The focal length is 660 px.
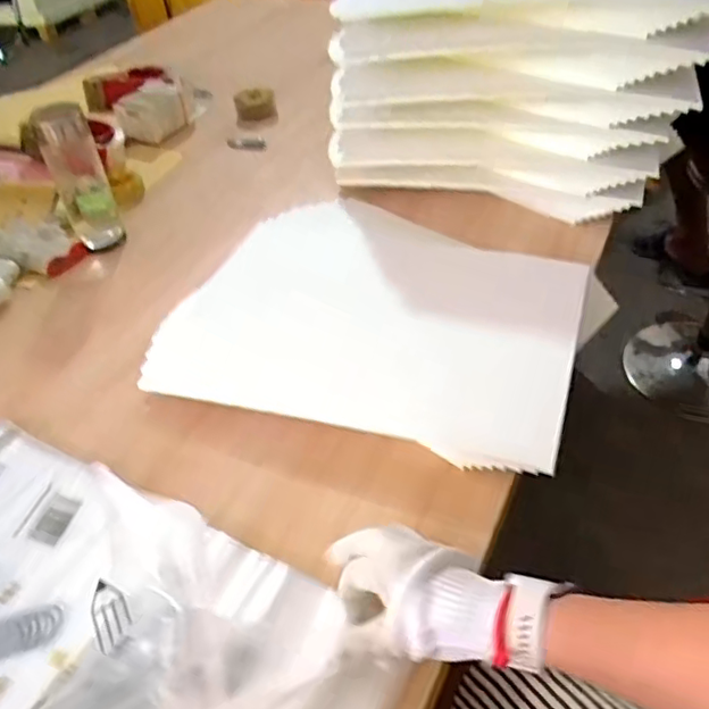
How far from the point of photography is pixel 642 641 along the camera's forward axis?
37.3cm

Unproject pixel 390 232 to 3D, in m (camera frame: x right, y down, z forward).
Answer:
(0.047, -0.160, 0.860)

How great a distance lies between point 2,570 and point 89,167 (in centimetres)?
55.6

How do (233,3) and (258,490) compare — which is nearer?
(258,490)

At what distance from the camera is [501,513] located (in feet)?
1.851

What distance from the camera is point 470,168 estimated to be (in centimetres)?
90.6

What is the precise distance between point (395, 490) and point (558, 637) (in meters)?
0.218

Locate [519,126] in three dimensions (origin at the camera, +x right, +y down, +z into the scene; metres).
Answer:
(0.210, -0.290, 0.837)

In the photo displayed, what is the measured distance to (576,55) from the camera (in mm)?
748

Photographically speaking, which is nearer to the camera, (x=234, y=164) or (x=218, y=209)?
(x=218, y=209)

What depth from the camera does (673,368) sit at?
181.1 cm

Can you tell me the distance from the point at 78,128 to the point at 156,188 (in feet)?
0.714

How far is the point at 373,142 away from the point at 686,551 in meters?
1.490

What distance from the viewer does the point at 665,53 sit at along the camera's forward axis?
71.4cm

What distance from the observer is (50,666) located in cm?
48.8

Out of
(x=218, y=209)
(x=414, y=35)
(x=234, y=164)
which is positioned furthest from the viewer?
(x=234, y=164)

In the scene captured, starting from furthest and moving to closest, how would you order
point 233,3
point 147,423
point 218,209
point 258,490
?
point 233,3 → point 218,209 → point 147,423 → point 258,490

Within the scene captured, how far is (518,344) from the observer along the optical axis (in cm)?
69.6

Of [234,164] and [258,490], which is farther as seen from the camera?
[234,164]

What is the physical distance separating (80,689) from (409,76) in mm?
731

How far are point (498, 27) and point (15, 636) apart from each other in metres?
0.784

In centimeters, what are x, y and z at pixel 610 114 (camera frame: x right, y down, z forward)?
(30.1, -28.2, 77.2)

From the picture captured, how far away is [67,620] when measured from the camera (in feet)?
1.689
